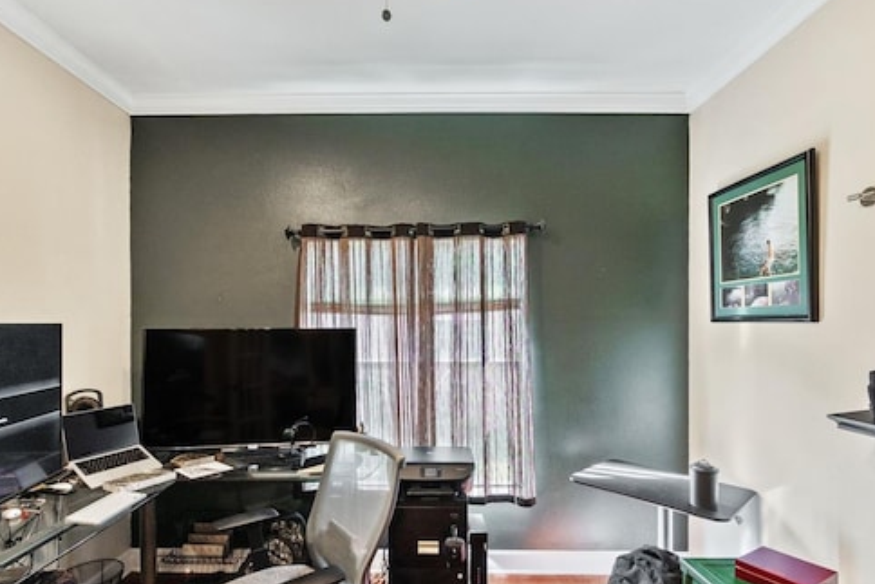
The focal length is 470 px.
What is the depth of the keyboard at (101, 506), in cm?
185.8
